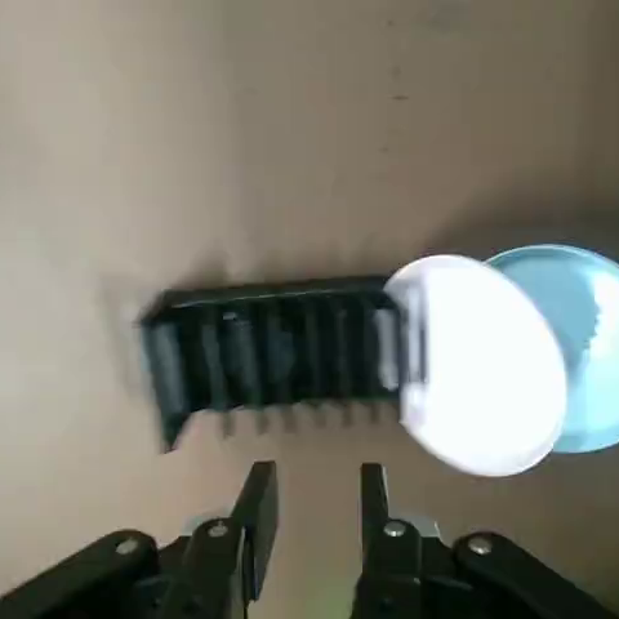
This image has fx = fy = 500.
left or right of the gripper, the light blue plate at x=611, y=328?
right
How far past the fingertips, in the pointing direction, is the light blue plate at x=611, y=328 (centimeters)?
29
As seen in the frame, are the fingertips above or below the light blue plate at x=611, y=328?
below
